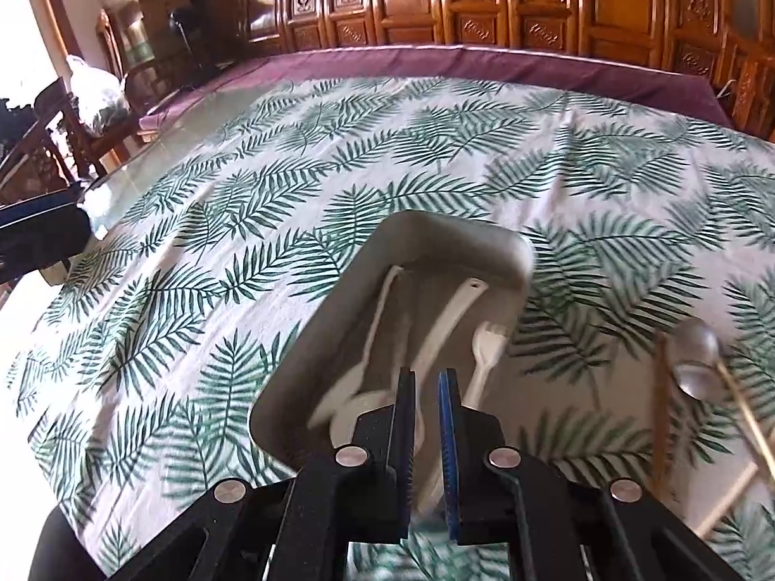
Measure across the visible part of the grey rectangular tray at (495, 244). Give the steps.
Actual span ≈ 12.2 cm
Opposite edges: (315, 312), (484, 386)
Span in the image = √((484 − 315)² + (386 − 312)²) = 184 px
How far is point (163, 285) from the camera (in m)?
0.37
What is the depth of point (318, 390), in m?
0.25
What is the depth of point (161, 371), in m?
0.30
